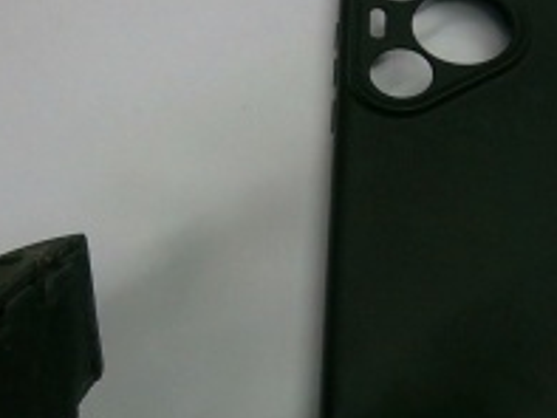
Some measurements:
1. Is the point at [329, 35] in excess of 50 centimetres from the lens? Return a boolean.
false
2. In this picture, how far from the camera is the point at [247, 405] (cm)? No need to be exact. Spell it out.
fifteen centimetres
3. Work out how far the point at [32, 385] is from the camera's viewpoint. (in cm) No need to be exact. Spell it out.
eight centimetres
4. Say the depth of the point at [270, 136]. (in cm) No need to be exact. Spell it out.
eighteen centimetres
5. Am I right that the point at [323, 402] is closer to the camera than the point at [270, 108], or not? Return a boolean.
true
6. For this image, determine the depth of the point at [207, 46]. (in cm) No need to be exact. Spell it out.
nineteen centimetres
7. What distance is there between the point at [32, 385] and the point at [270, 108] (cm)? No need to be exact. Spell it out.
twelve centimetres
